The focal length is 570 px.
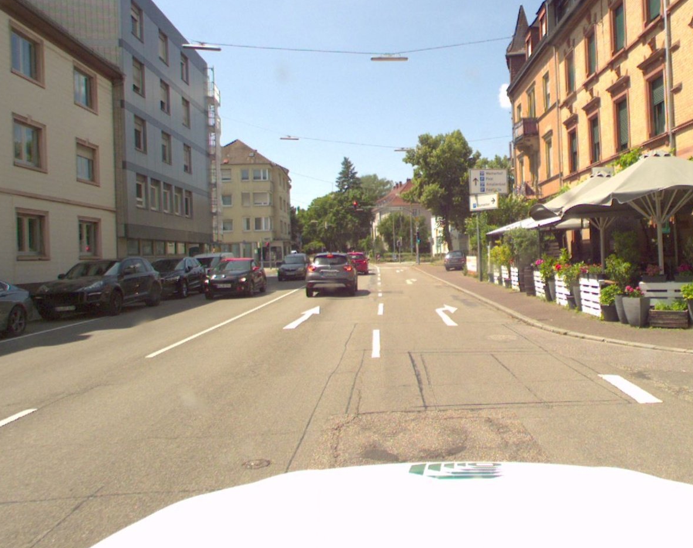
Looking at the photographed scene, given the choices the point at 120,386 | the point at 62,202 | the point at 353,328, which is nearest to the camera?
the point at 120,386

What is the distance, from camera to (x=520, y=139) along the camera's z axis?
30.0 meters

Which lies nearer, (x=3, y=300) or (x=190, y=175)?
(x=3, y=300)

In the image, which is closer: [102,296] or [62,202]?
[102,296]

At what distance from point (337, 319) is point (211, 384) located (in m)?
6.77

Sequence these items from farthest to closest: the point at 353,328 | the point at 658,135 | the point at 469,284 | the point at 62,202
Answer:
1. the point at 469,284
2. the point at 62,202
3. the point at 658,135
4. the point at 353,328

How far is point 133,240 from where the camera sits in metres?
29.6

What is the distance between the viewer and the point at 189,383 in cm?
743

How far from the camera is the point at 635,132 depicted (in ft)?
56.4

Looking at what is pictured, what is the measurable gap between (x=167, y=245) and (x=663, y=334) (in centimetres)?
2917

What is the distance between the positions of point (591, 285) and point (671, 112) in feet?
20.8

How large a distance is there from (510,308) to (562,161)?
1297 cm

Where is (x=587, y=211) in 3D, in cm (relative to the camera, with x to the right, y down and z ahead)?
(623, -157, 1374)

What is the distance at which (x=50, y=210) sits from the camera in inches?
889

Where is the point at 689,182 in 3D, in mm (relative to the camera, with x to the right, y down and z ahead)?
(6904, -1789, 10318)

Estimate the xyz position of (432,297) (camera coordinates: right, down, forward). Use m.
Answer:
(3.10, 0.78, 19.51)

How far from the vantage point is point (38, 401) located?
6.85 meters

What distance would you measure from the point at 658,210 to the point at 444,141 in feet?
137

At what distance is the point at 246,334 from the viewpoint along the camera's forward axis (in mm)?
11702

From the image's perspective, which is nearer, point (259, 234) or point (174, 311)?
point (174, 311)

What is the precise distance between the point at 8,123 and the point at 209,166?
21.2 m

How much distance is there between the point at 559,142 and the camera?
24.9 m

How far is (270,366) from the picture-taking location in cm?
806
